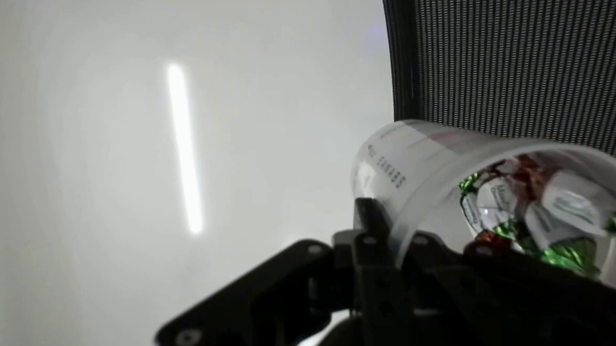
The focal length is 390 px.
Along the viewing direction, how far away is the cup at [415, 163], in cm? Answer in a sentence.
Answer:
The cup at [415, 163] appears at a camera distance of 15.2 centimeters.
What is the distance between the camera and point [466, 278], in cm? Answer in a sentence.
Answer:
The depth of point [466, 278] is 9.9 centimeters.
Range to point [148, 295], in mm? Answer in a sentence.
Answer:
The estimated depth of point [148, 295] from the camera is 1032 millimeters.
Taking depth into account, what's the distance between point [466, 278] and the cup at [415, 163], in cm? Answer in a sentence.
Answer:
Point [466, 278] and the cup at [415, 163] are 6.1 centimeters apart.
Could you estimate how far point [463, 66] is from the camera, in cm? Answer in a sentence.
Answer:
In this image, the depth of point [463, 66] is roughly 52.5 centimeters.
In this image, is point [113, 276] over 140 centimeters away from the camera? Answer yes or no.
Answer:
No.
